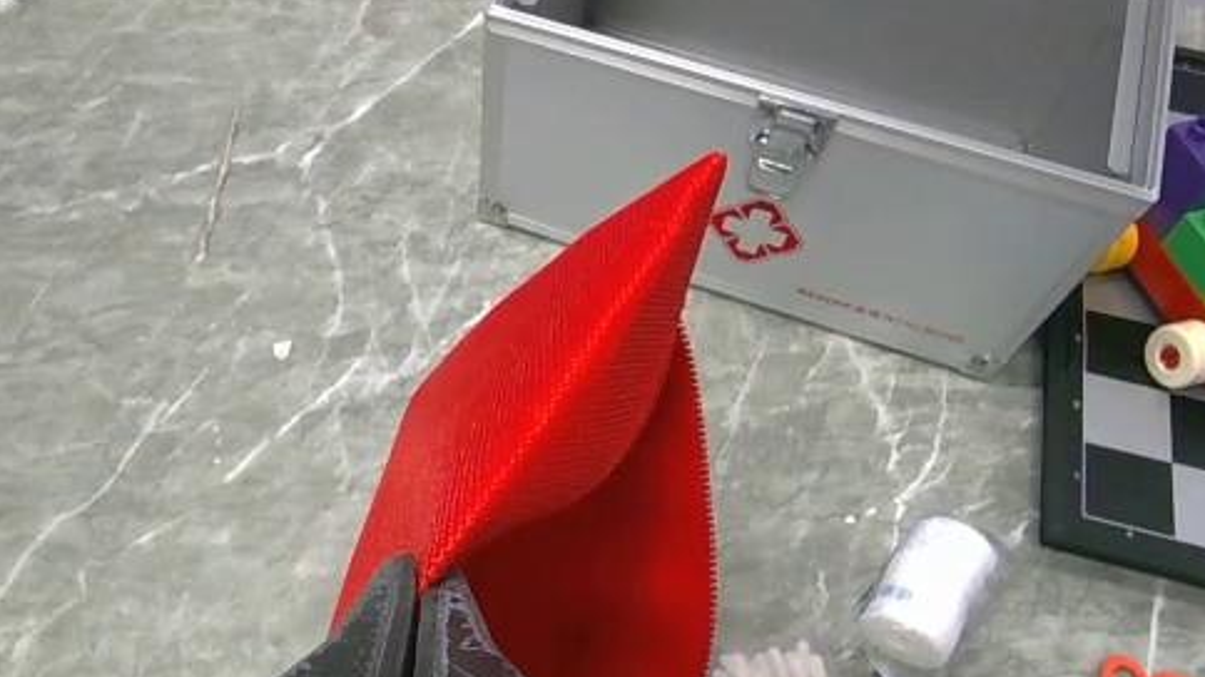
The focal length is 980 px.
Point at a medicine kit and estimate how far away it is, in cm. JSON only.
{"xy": [845, 138], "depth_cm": 35.8}
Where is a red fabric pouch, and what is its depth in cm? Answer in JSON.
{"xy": [566, 451], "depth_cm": 15.5}
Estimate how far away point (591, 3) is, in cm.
51.8
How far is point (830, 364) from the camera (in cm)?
44.2
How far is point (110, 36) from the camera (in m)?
0.54
